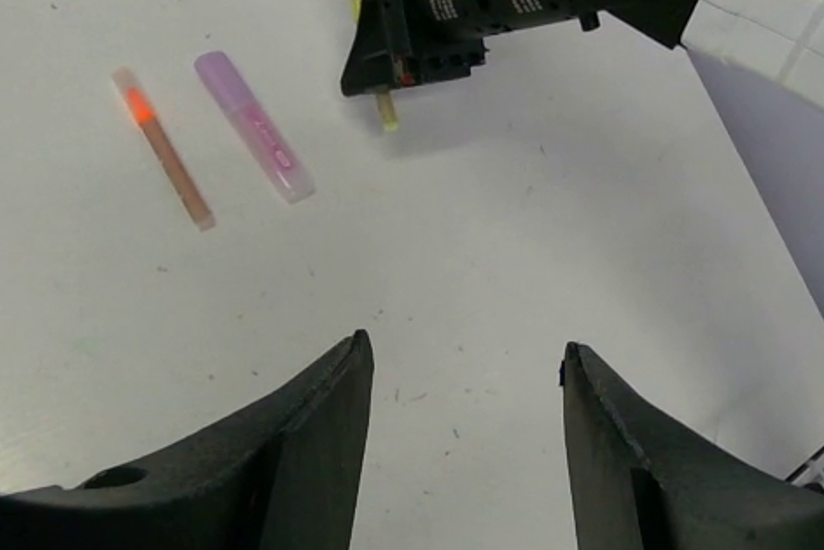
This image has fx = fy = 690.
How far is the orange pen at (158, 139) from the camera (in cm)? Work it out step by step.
Physical size ≈ 12.4 cm
Opposite edges: (119, 71), (209, 227)
Size in the image = √((209 - 119)² + (227 - 71)²) = 180 px
Depth = focal length · physical size / size in the image = 690 · 12.4 / 180 = 47.5 cm
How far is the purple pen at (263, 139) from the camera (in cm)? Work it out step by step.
Physical size ≈ 12.0 cm
Opposite edges: (205, 55), (304, 197)
Size in the image = √((304 - 205)² + (197 - 55)²) = 173 px
Depth = focal length · physical size / size in the image = 690 · 12.0 / 173 = 47.9 cm
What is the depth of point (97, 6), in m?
0.466
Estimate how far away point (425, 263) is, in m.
0.528
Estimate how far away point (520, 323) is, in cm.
55.2
